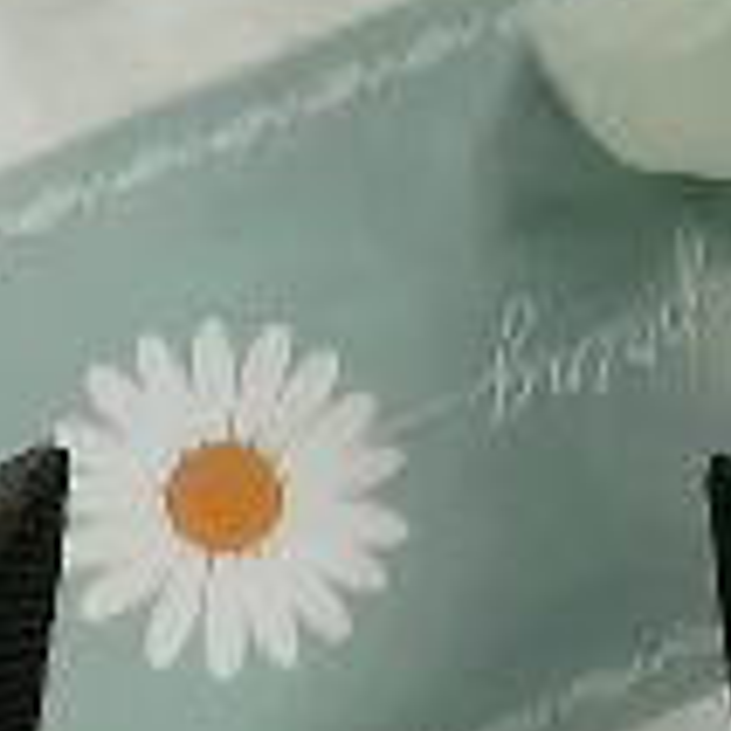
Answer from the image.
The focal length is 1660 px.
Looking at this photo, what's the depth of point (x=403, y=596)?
about 557 millimeters
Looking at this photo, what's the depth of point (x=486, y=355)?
about 556 millimeters
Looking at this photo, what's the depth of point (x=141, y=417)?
about 546 millimeters
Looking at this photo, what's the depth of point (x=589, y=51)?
about 558 millimeters
